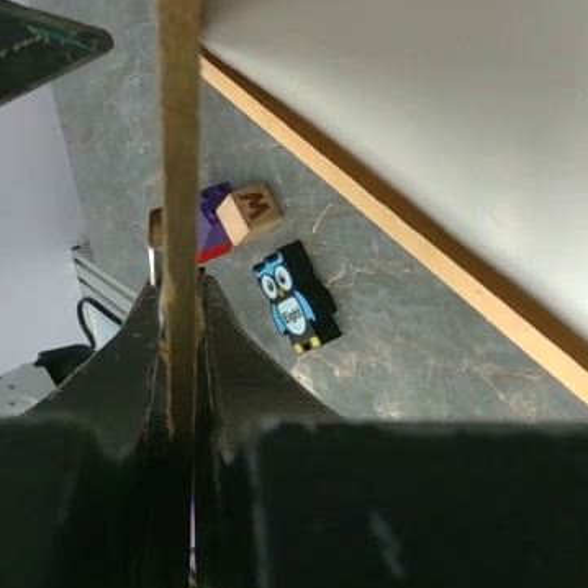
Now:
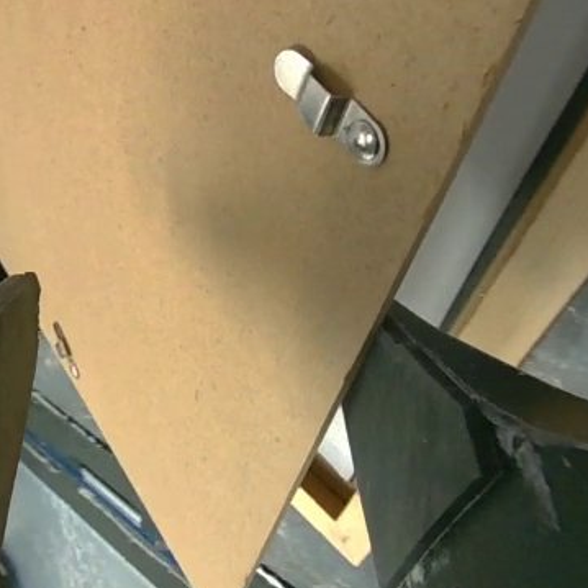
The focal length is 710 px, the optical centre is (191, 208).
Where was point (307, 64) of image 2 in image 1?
out of view
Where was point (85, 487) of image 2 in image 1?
hidden
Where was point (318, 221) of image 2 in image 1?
out of view
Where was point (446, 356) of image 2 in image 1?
on the gripper
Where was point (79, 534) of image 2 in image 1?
hidden
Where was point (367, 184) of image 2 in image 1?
out of view
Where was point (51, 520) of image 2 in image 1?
hidden
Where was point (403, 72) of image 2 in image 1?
out of view
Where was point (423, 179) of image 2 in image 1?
out of view
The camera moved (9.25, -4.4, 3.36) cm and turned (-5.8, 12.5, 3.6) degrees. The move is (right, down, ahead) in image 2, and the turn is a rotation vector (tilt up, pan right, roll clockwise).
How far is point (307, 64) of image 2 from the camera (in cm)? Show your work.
Match in image 1: out of view, so can't triangulate
Estimated depth ≈ 10.2 cm
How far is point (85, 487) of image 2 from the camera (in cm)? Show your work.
Match in image 1: hidden, so can't triangulate
Estimated depth ≈ 52.2 cm
